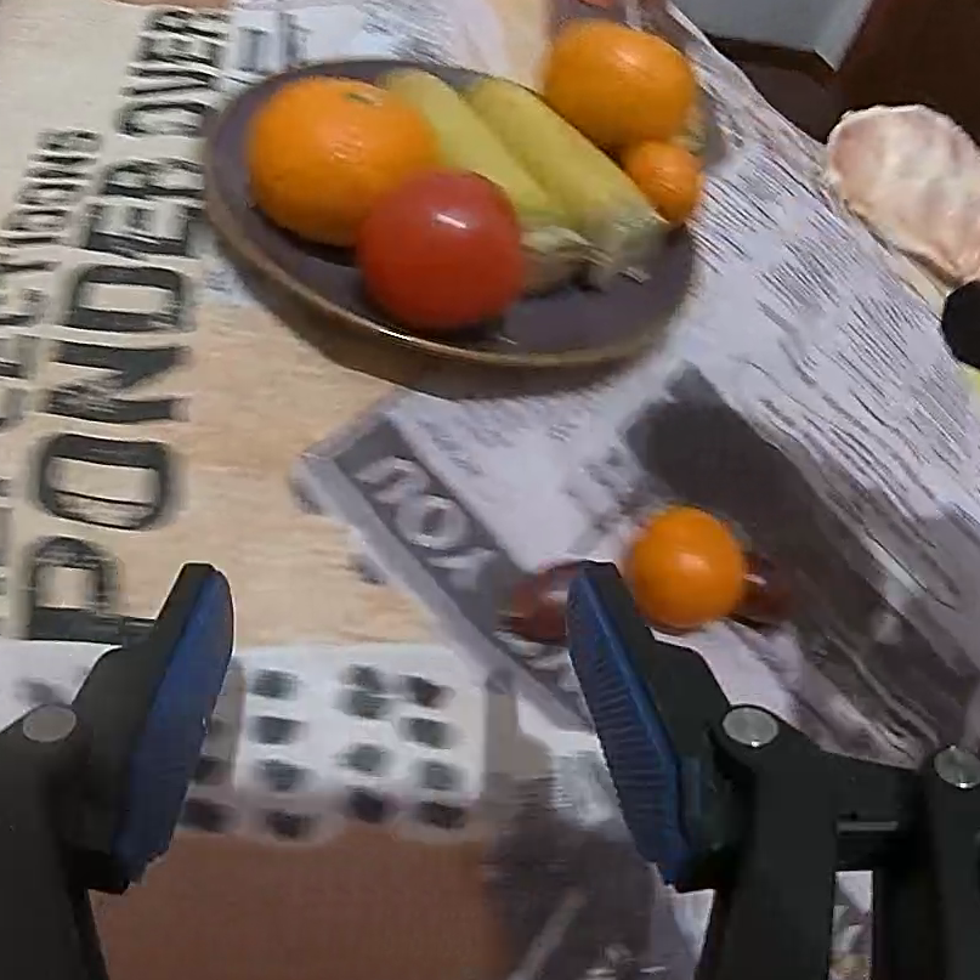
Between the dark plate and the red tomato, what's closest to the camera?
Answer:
the red tomato
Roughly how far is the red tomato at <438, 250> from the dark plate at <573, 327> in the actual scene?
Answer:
~0.068m
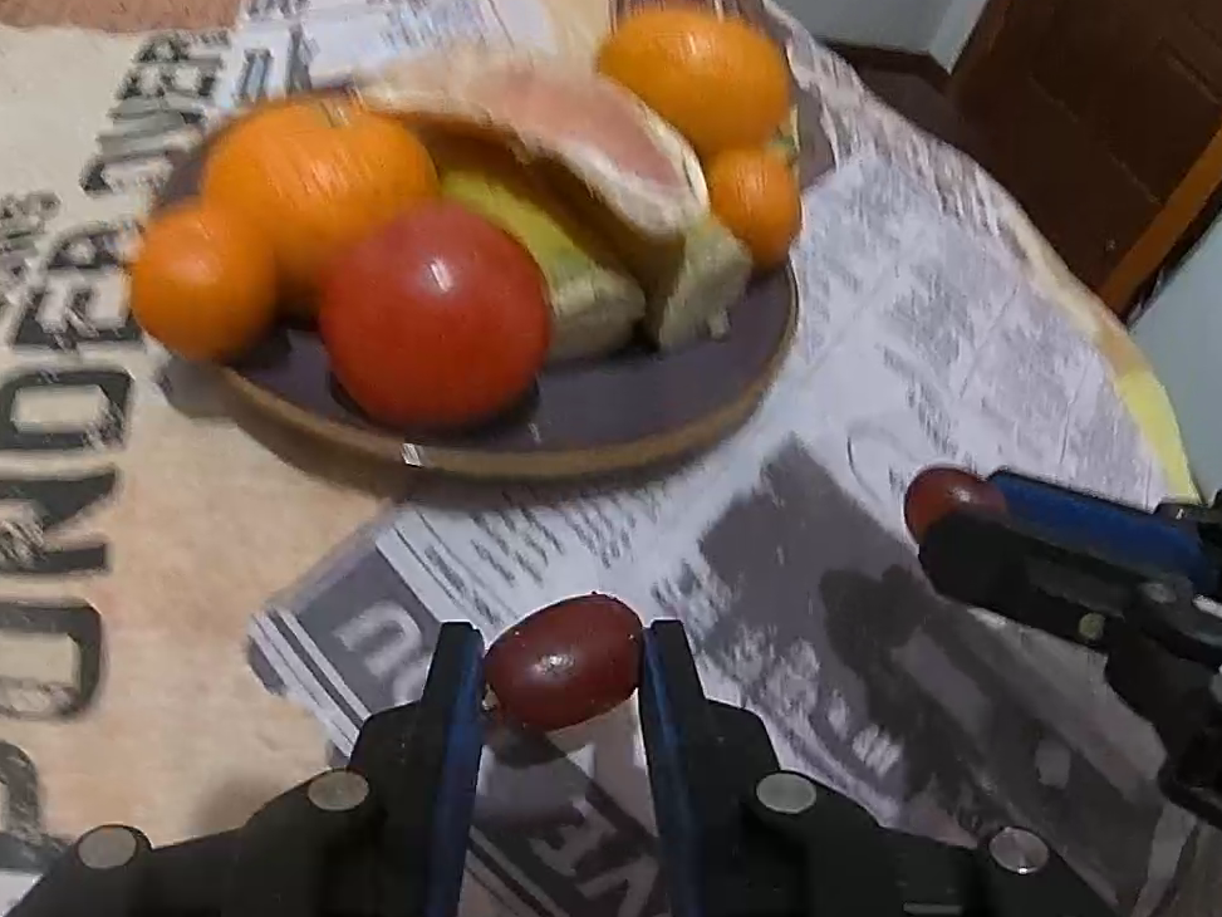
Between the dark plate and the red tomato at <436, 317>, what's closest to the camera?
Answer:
the red tomato
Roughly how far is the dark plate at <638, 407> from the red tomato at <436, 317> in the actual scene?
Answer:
~0.064m
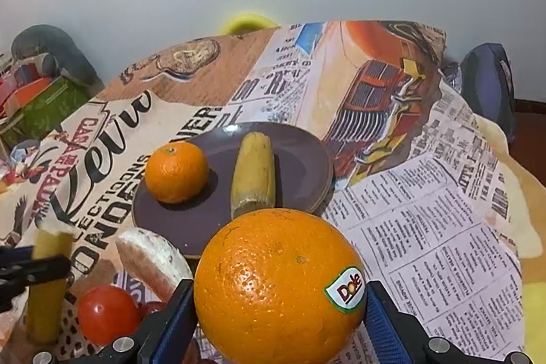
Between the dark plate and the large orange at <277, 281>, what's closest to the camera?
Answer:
the large orange
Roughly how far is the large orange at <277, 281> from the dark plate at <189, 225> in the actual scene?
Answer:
~0.181m
